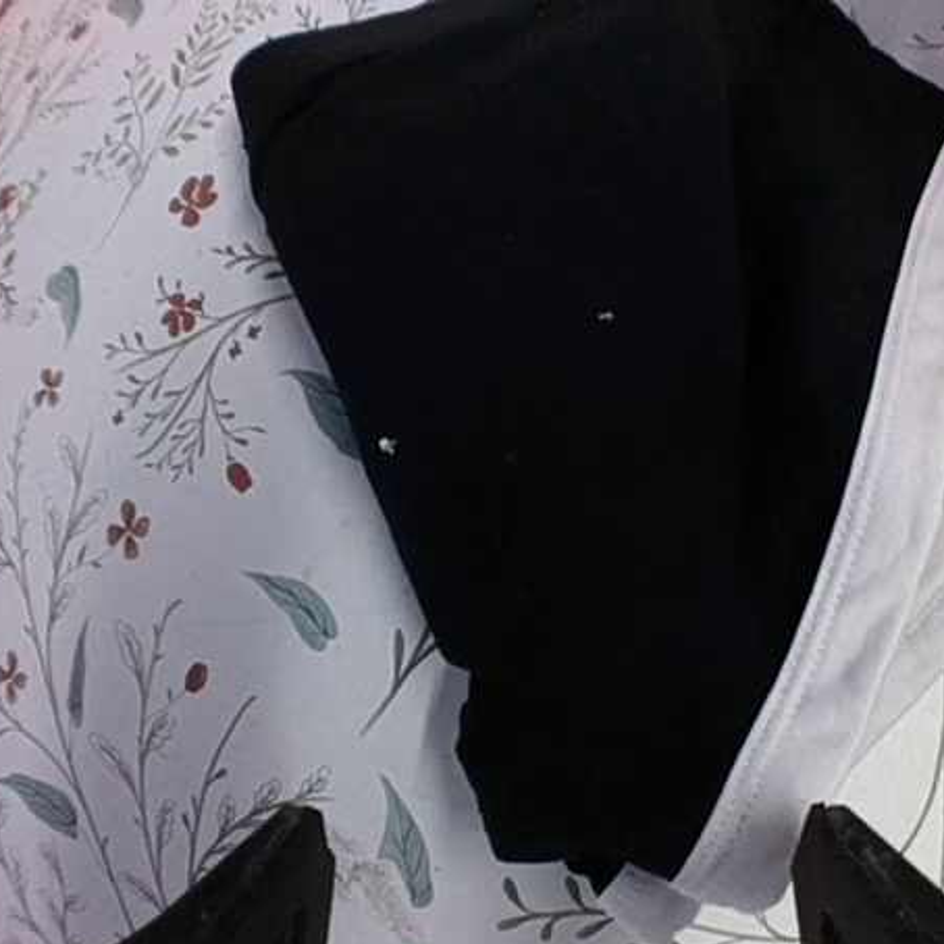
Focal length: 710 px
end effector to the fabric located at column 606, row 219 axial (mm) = 84
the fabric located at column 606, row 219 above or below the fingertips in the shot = above
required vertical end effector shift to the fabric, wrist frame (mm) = up by 78
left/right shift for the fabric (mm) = right by 8
